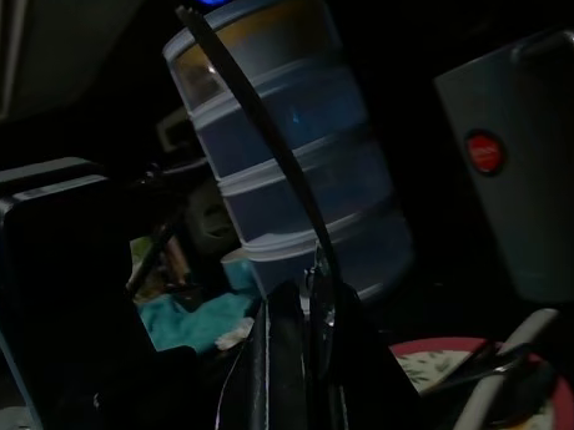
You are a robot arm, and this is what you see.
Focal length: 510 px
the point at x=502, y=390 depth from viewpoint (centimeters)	36.0
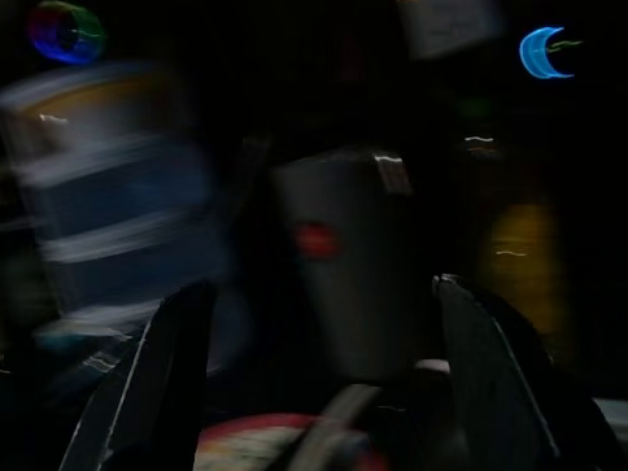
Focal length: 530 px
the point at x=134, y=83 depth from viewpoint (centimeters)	64.6
